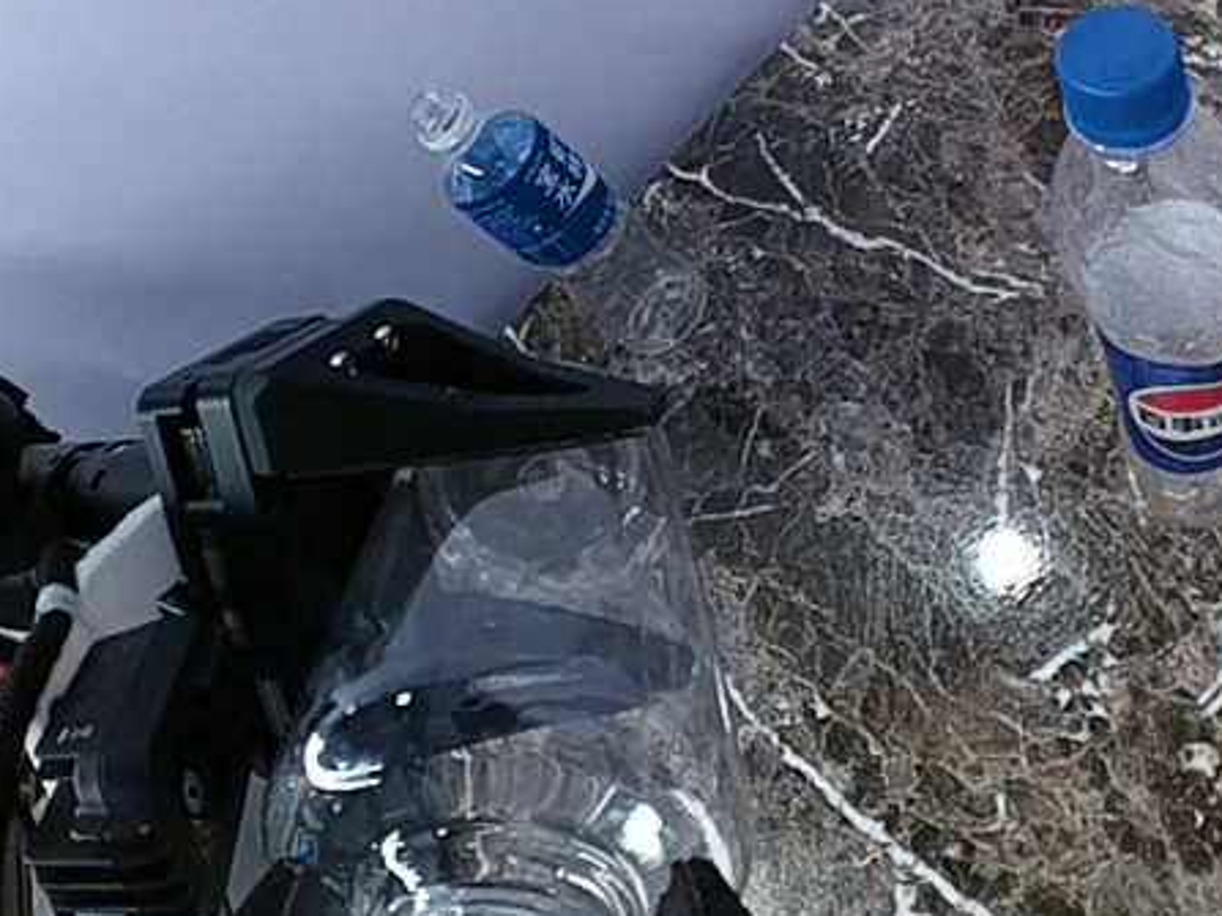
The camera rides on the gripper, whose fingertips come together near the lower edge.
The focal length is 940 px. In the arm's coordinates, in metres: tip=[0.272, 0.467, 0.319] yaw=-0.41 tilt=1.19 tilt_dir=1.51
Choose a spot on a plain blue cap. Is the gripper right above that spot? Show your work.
Plain blue cap: at (1122, 64)
Going straight down, the gripper lands at: (494, 904)
Offset right in the image: about 0.116 m
Offset up in the image: about 0.143 m
Image right, in the arm's axes = (cos(yaw), sin(yaw)) = (cos(-0.41), sin(-0.41)) = (0.917, -0.399)
Image up, in the arm's axes = (-sin(yaw), cos(yaw)) = (0.399, 0.917)
Move = offset right * image right + offset up * image up = 0.116 * (0.917, -0.399) + 0.143 * (0.399, 0.917) = (0.163, 0.085) m
Target = tip + move = (0.272, 0.467) + (0.163, 0.085) = (0.435, 0.552) m
Length of the move = sqrt(0.163^2 + 0.085^2) = 0.184 m
Lined up (within 0.02 m)? 0.184 >= 0.02, so no
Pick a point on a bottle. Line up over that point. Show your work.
Bottle: at (1163, 222)
Going straight down, the gripper lands at: (494, 904)
Offset right in the image: about 0.112 m
Offset up in the image: about 0.129 m
Image right, in the arm's axes = (cos(yaw), sin(yaw)) = (cos(-0.41), sin(-0.41)) = (0.917, -0.399)
Image up, in the arm's axes = (-sin(yaw), cos(yaw)) = (0.399, 0.917)
Move = offset right * image right + offset up * image up = 0.112 * (0.917, -0.399) + 0.129 * (0.399, 0.917) = (0.154, 0.074) m
Target = tip + move = (0.272, 0.467) + (0.154, 0.074) = (0.426, 0.541) m
Length of the move = sqrt(0.154^2 + 0.074^2) = 0.171 m
Already lined up (within 0.02 m)? 0.171 >= 0.02, so no
